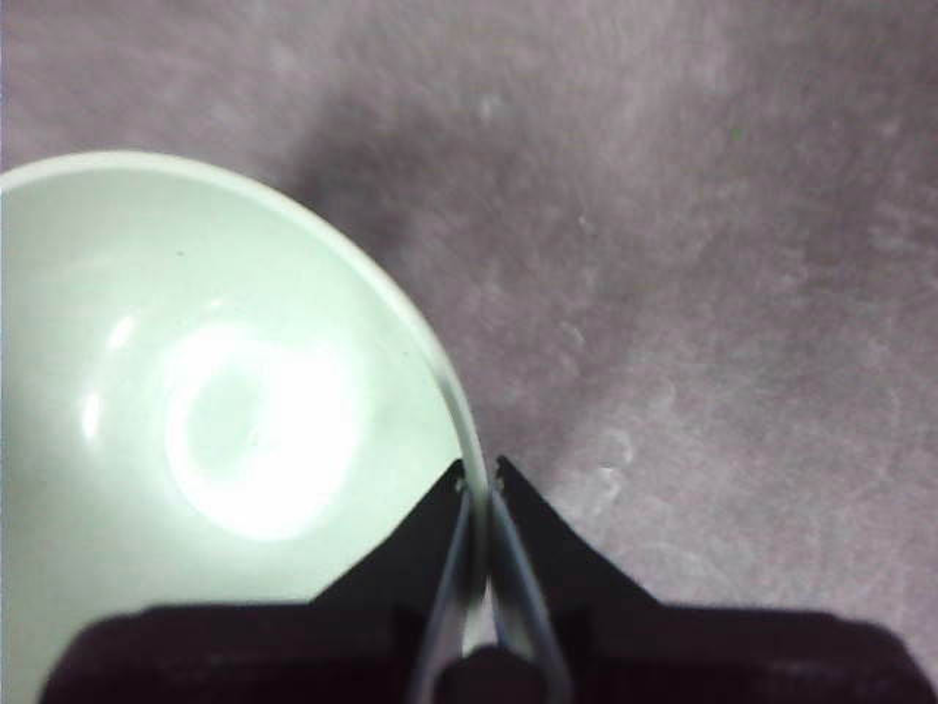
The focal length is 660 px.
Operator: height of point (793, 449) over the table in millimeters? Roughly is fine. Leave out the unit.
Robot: 0
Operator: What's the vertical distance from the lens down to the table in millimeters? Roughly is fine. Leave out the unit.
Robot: 218
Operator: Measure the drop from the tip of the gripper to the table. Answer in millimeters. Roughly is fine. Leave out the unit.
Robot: 85
